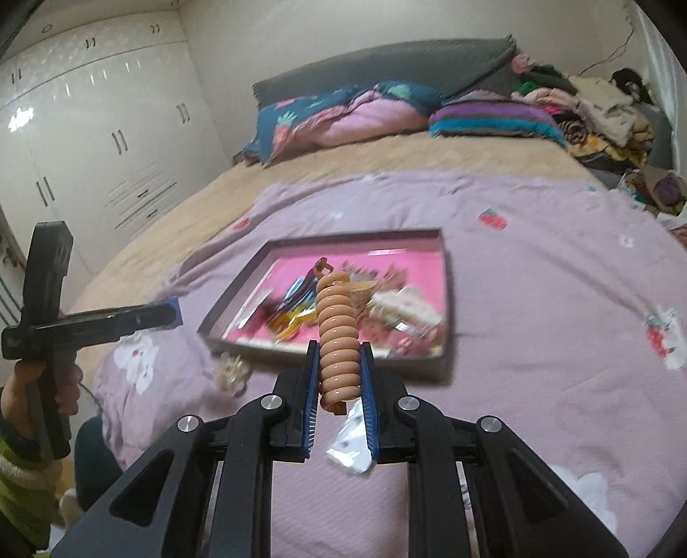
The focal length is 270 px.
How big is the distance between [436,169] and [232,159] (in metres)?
2.647

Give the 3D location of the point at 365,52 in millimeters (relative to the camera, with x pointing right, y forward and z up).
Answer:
(176, 1546, 1740)

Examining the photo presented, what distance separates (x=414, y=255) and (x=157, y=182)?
2482mm

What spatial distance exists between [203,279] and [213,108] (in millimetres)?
2831

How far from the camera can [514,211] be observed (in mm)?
424

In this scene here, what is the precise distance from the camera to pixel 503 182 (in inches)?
20.90

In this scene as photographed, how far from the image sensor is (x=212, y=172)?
249.3 cm

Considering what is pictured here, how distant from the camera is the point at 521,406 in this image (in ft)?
0.606

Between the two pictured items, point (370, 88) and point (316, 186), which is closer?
point (316, 186)

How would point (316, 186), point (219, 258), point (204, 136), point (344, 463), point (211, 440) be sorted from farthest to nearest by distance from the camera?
point (204, 136), point (316, 186), point (219, 258), point (344, 463), point (211, 440)

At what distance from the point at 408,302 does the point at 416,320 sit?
0.93 inches

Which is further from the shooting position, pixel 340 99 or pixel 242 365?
pixel 340 99

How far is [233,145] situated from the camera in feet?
8.436

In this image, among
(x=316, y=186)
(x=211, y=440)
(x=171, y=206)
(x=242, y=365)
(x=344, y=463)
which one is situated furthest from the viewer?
(x=171, y=206)

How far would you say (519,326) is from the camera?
25.1 cm

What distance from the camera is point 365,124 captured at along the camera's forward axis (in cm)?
117.0

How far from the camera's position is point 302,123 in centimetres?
117.0

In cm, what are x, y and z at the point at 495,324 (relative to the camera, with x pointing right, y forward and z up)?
(16.8, 26.5, -4.9)

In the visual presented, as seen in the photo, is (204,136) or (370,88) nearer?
(370,88)

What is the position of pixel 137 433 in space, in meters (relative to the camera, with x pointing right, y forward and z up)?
(-0.288, 0.252, -0.215)

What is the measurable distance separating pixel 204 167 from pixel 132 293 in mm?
2327

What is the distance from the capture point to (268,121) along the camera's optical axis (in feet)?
4.140

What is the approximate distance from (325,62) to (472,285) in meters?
2.225
